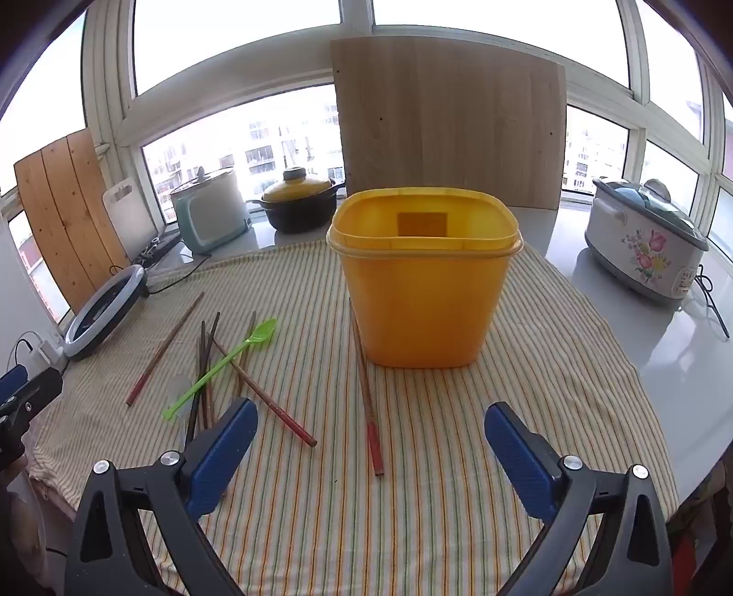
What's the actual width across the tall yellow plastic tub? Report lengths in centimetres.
11.9 centimeters
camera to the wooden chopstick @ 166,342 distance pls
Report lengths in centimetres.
32.1 centimeters
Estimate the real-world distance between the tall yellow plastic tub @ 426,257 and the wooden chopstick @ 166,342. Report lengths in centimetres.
35.9 centimeters
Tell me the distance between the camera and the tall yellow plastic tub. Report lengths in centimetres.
17.3 centimeters
